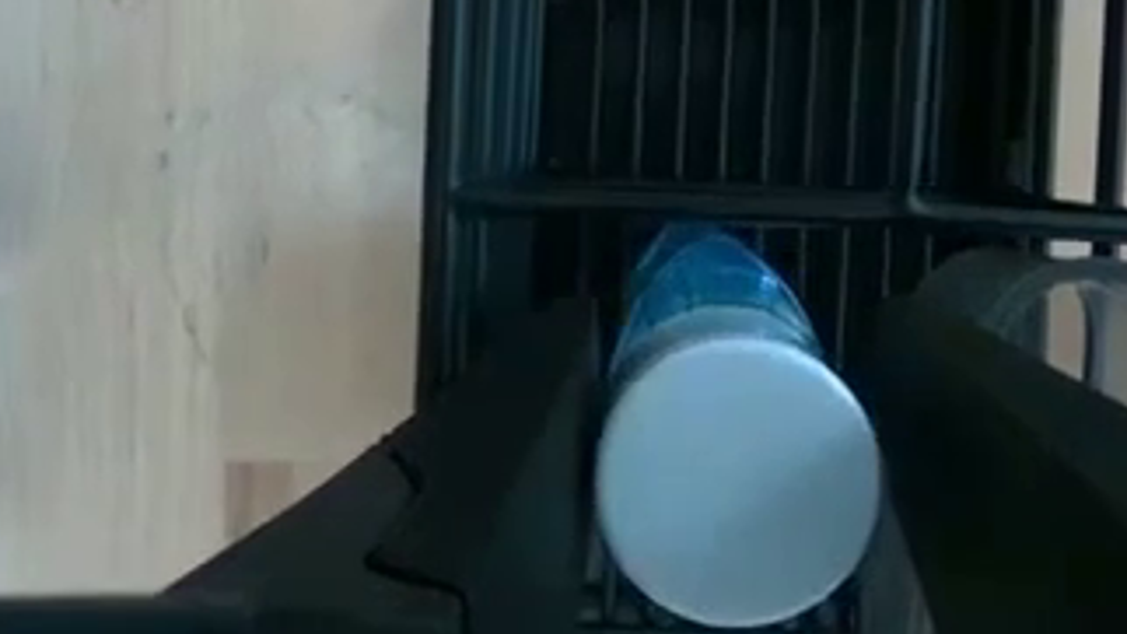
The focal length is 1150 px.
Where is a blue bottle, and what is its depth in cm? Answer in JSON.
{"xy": [736, 460], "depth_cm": 8.7}
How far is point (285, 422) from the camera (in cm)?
18.8
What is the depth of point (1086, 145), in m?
0.195
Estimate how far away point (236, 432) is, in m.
0.187
